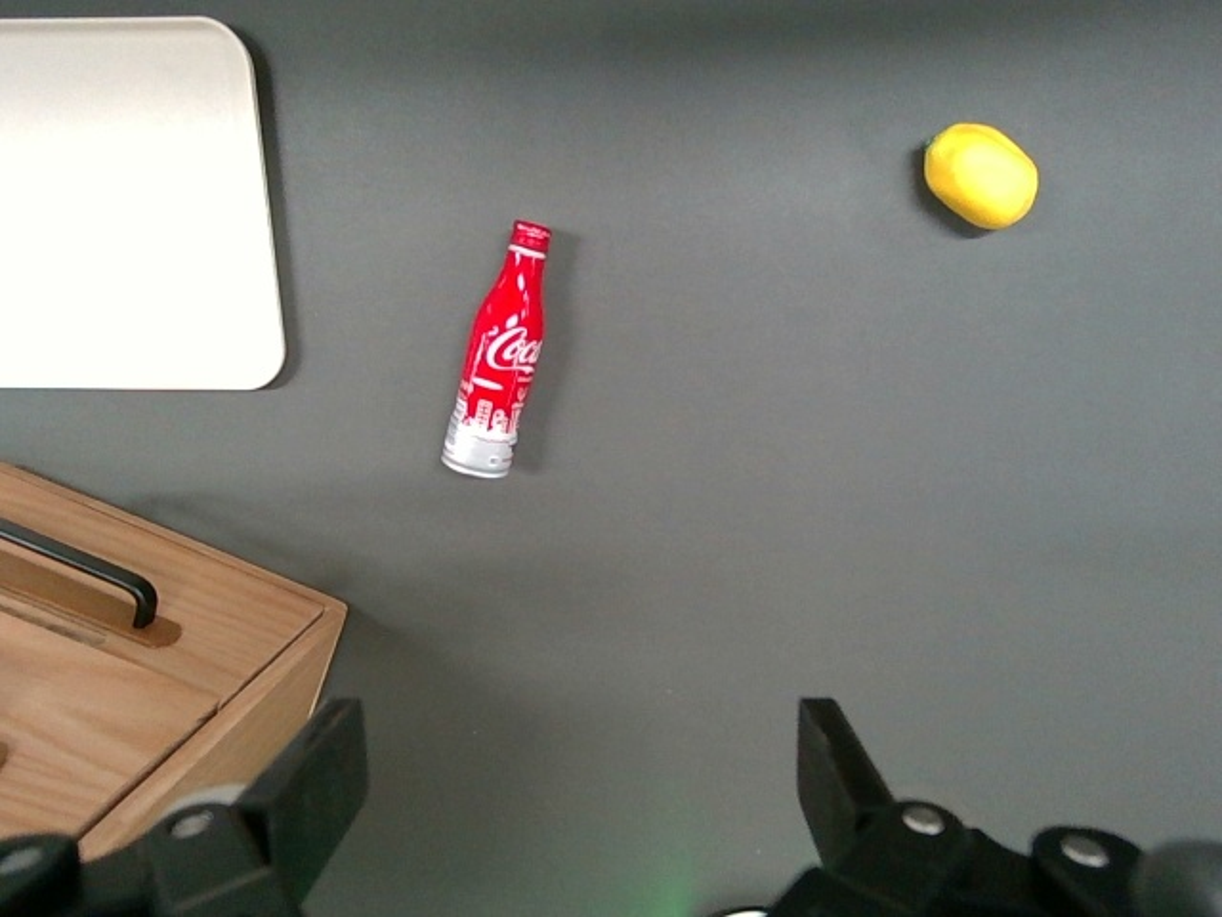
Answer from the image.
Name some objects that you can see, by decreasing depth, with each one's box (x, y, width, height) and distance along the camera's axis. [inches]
- white tray: [0, 17, 284, 373], 22.3 in
- red coca-cola bottle: [441, 222, 111, 256], 20.5 in
- yellow lemon: [924, 122, 115, 107], 19.2 in
- wooden drawer box: [0, 464, 346, 394], 16.6 in

